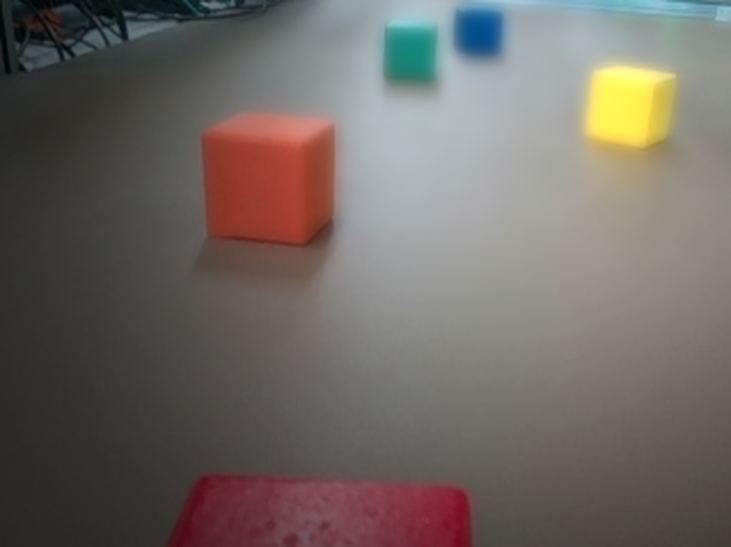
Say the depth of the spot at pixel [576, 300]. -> 367 millimeters
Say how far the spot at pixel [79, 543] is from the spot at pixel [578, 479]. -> 133 millimeters
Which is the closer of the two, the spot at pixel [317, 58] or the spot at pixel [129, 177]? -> The spot at pixel [129, 177]
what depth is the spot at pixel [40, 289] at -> 363 millimeters
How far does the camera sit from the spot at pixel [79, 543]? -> 215 millimeters
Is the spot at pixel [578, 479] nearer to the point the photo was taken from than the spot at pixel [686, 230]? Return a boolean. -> True
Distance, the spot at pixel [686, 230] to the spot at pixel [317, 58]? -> 601 millimeters
